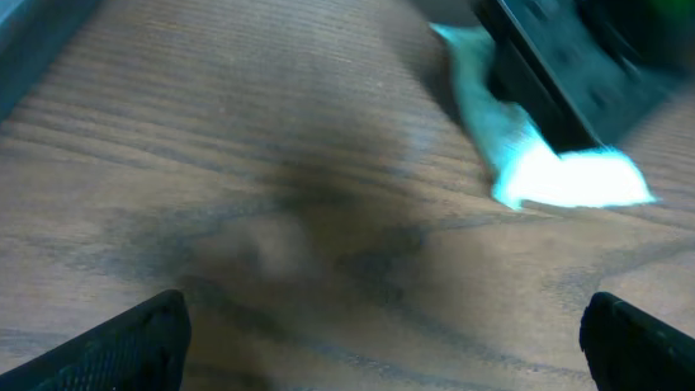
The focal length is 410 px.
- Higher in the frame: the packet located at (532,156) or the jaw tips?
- the packet located at (532,156)
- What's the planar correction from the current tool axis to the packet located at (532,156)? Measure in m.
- right 0.084 metres, down 0.022 metres
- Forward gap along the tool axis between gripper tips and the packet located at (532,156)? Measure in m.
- 0.138 metres
